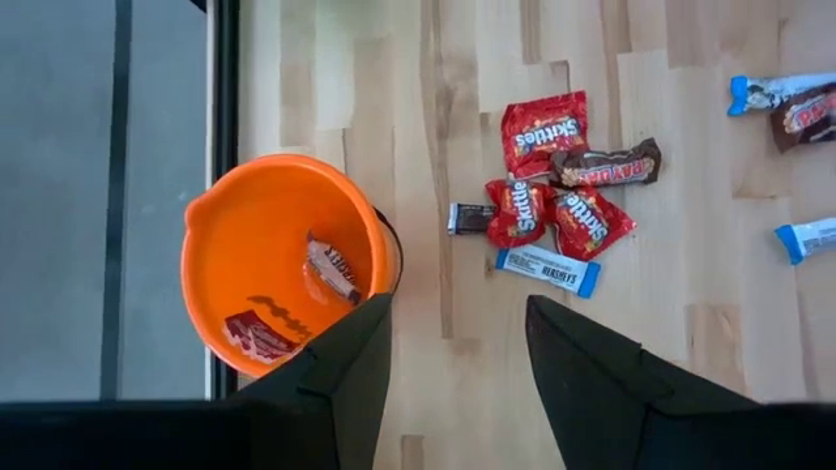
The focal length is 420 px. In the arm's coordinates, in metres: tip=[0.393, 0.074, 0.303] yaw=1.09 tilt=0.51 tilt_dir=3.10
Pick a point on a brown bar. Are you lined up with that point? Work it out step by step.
Brown bar: at (333, 268)
Going straight down, the gripper lands at: (508, 294)
Error right in the picture ≈ -0.170 m
Error up in the picture ≈ 0.027 m
Picture right, in the arm's axes = (cos(yaw), sin(yaw)) = (cos(1.09), sin(1.09)) = (0.462, 0.887)
Picture up, in the arm's axes = (-sin(yaw), cos(yaw)) = (-0.887, 0.462)
Move = error right × picture right + error up × picture up = -0.170 × (0.462, 0.887) + 0.027 × (-0.887, 0.462) = (-0.102, -0.138) m
New position = tip + move = (0.393, 0.074) + (-0.102, -0.138) = (0.291, -0.064) m
Length of the move = √((-0.102)² + (-0.138)²) = 0.172 m
Lined up (within 0.02 m)? 0.172 ≥ 0.02, so no
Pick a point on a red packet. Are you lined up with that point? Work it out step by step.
Red packet: at (254, 334)
Going straight down, the gripper lands at: (508, 294)
Error right in the picture ≈ -0.205 m
Error up in the picture ≈ -0.033 m
Picture right, in the arm's axes = (cos(yaw), sin(yaw)) = (cos(1.09), sin(1.09)) = (0.462, 0.887)
Picture up, in the arm's axes = (-sin(yaw), cos(yaw)) = (-0.887, 0.462)
Move = error right × picture right + error up × picture up = -0.205 × (0.462, 0.887) + (-0.033) × (-0.887, 0.462) = (-0.065, -0.197) m
New position = tip + move = (0.393, 0.074) + (-0.065, -0.197) = (0.328, -0.123) m
Length of the move = √((-0.065)² + (-0.197)²) = 0.207 m
Lined up (within 0.02 m)? 0.207 ≥ 0.02, so no
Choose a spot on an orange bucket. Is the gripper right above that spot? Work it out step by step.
Orange bucket: at (209, 229)
Going straight down, the gripper lands at: (508, 294)
Error right in the picture ≈ -0.230 m
Error up in the picture ≈ 0.054 m
Picture right, in the arm's axes = (cos(yaw), sin(yaw)) = (cos(1.09), sin(1.09)) = (0.462, 0.887)
Picture up, in the arm's axes = (-sin(yaw), cos(yaw)) = (-0.887, 0.462)
Move = error right × picture right + error up × picture up = -0.230 × (0.462, 0.887) + 0.054 × (-0.887, 0.462) = (-0.154, -0.179) m
New position = tip + move = (0.393, 0.074) + (-0.154, -0.179) = (0.239, -0.105) m
Length of the move = √((-0.154)² + (-0.179)²) = 0.236 m
Lined up (within 0.02 m)? 0.236 ≥ 0.02, so no
